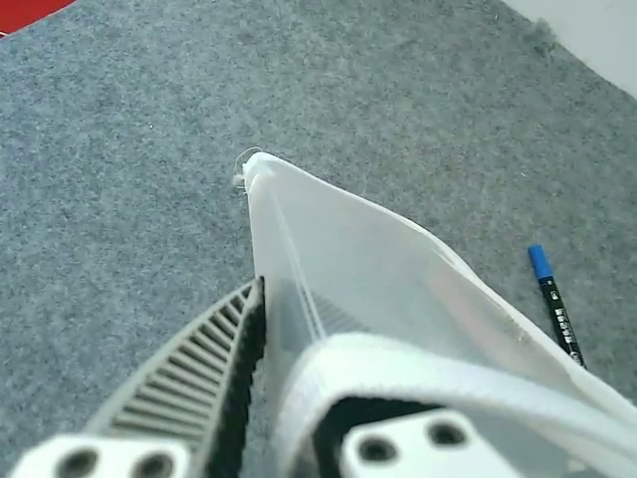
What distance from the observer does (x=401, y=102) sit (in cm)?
39.5

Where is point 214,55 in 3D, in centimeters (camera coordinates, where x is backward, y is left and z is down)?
(-39.3, 8.9, -16.1)

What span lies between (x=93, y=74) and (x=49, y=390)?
0.250 meters

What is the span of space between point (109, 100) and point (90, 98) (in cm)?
1.6

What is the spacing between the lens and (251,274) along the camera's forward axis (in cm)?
32.0

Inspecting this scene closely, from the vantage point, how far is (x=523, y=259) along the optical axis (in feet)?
1.139

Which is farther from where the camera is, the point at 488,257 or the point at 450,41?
the point at 450,41

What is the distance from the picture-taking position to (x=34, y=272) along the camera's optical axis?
12.03 inches

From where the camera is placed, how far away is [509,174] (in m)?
0.377

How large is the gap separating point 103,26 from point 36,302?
24.6 centimetres

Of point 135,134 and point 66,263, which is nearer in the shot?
point 66,263

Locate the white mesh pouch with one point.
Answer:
(378,263)

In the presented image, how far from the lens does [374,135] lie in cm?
37.8

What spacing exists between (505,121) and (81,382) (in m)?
0.386

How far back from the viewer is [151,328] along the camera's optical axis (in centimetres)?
29.9

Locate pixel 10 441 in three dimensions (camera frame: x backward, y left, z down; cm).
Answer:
(-26.4, 18.1, 11.9)

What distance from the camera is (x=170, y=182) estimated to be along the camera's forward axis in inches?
13.47
